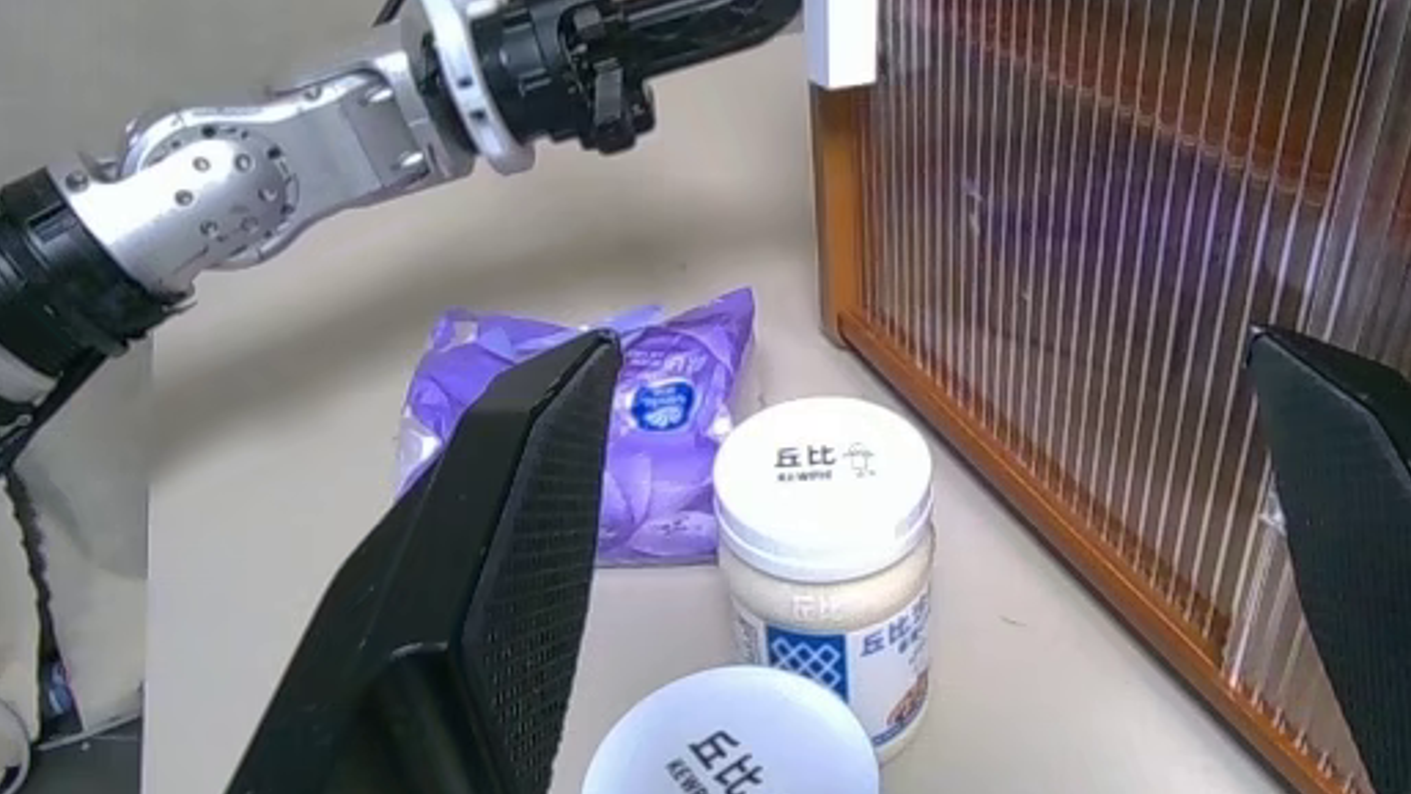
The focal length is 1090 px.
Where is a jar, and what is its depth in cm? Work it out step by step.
Pixel: (822, 476)
Edges: (728, 579), (929, 579)
Size in pixels = 929 - 728 = 201 px
Real size ≈ 4.5 cm
Distance = focal length × real size / size in pixels = 1090 × 4.5 / 201 = 24.4 cm
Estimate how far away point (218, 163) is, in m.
0.330
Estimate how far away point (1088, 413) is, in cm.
29.6
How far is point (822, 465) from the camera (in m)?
0.246
